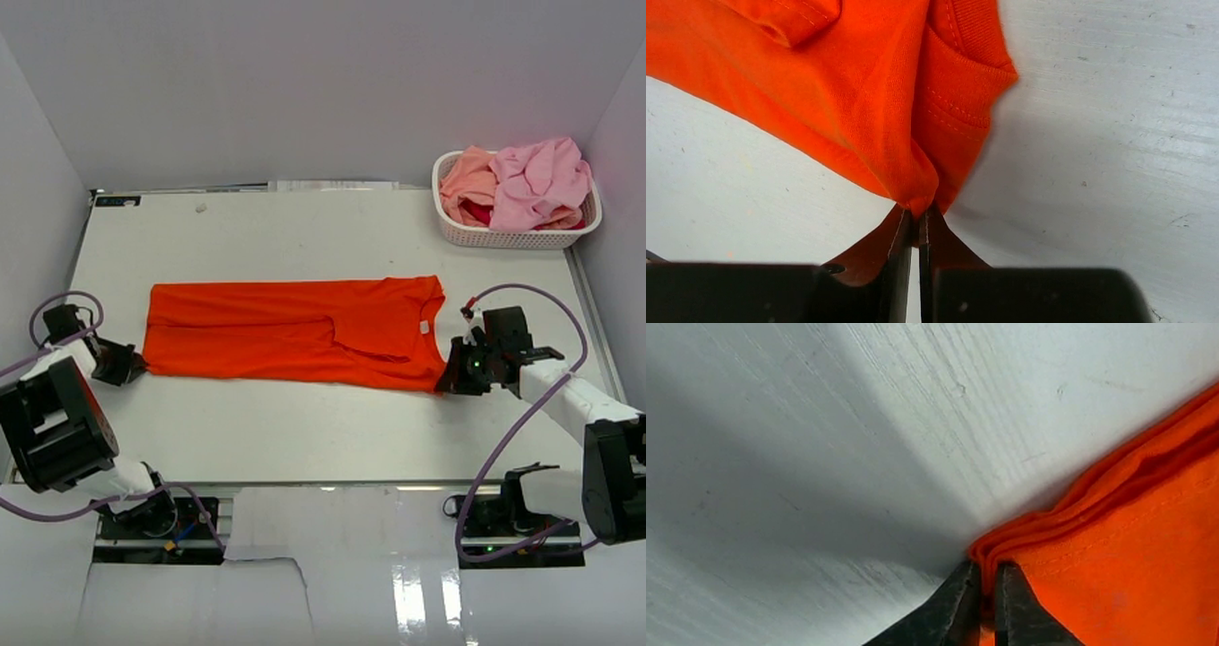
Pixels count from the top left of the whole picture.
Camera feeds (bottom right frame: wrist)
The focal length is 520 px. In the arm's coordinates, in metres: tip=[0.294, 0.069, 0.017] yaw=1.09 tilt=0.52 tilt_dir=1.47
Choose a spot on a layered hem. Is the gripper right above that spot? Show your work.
Layered hem: pixel (1030, 550)
Spot straight below the gripper: (982, 567)
Error right in the image: about 0.012 m
Error up in the image: about 0.007 m
Image right, in the arm's axes = (cos(yaw), sin(yaw)) = (cos(1.09), sin(1.09)) = (0.462, 0.887)
Image up, in the arm's axes = (-sin(yaw), cos(yaw)) = (-0.887, 0.462)
Move = error right * image right + error up * image up = 0.012 * (0.462, 0.887) + 0.007 * (-0.887, 0.462) = (-0.001, 0.014) m
Target = tip + move = (0.294, 0.069) + (-0.001, 0.014) = (0.293, 0.083) m
Length of the move = sqrt((-0.001)^2 + 0.014^2) = 0.014 m
Lined up (within 0.02 m)? 0.014 < 0.02, so yes
